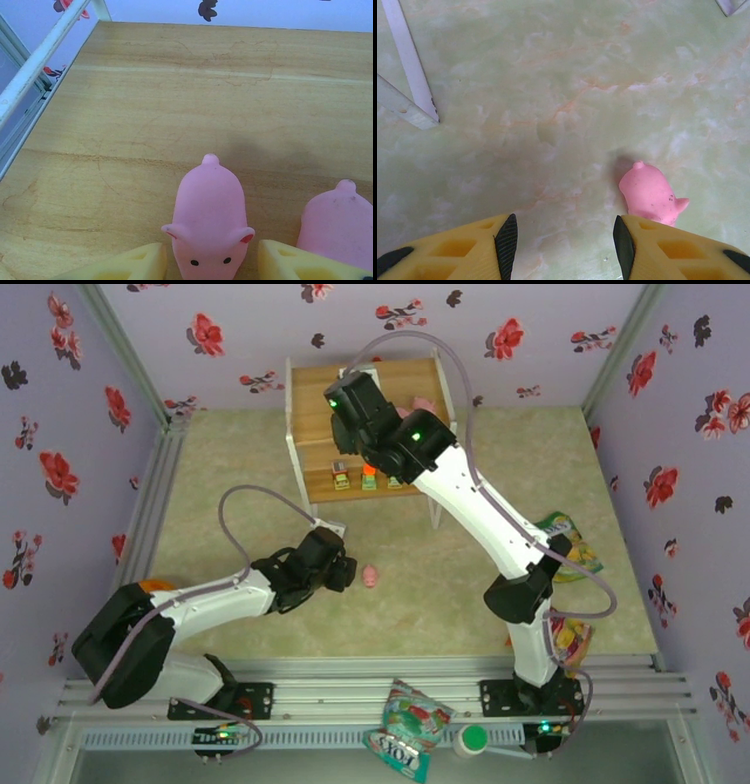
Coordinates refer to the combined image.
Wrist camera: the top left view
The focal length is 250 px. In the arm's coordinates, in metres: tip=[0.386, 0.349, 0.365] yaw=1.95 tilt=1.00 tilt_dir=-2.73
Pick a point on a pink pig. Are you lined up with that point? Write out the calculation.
Pink pig: pixel (209, 215)
Spot straight below the gripper: (212, 253)
Gap right in the picture ≈ 0.000 m
Gap up in the picture ≈ 0.011 m
Picture right, in the arm's axes = (cos(yaw), sin(yaw)) = (cos(1.95), sin(1.95)) = (-0.370, 0.929)
Picture up, in the arm's axes = (-sin(yaw), cos(yaw)) = (-0.929, -0.370)
Move = gap right × picture right + gap up × picture up = 0.000 × (-0.370, 0.929) + 0.011 × (-0.929, -0.370) = (-0.010, -0.004) m
Goal = tip + move = (0.386, 0.349) + (-0.010, -0.004) = (0.376, 0.345) m
Distance to move = √((-0.010)² + (-0.004)²) = 0.011 m
Lined up (within 0.02 m)? 0.011 < 0.02, so yes
